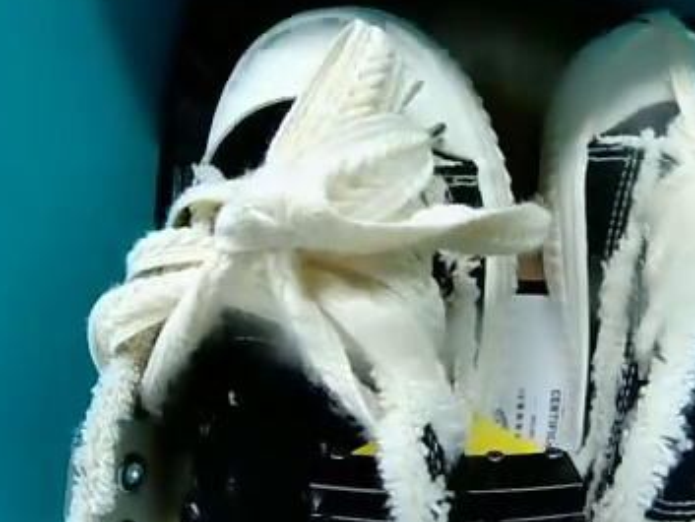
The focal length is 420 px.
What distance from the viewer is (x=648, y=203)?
0.085m

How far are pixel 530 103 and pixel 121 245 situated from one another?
0.163 m

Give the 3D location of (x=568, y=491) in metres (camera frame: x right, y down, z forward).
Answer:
(0.042, 0.047, 0.066)

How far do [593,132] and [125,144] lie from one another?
0.152m

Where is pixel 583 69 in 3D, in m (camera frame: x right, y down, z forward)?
(0.079, -0.069, 0.118)

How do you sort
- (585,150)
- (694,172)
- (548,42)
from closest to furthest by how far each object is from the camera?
(694,172) → (585,150) → (548,42)

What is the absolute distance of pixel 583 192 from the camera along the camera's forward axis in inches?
4.35

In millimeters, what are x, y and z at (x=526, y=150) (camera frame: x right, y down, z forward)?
(71, -45, 152)

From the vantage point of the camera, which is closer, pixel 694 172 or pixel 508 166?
pixel 694 172

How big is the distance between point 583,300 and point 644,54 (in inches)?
3.34

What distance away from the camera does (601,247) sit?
103 mm

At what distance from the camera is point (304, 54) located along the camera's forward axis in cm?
11.5

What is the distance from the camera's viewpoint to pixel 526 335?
15.4 centimetres

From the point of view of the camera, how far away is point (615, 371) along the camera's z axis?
0.088 m

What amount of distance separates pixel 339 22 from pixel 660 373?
12.8cm

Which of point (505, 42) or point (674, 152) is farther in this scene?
point (505, 42)

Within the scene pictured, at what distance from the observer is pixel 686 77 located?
8.6cm

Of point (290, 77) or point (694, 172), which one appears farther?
point (290, 77)

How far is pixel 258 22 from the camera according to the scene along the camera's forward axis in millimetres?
174

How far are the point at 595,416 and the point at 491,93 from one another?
12.9cm

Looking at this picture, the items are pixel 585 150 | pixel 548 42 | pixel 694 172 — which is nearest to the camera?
pixel 694 172

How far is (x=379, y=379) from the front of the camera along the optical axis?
0.255ft
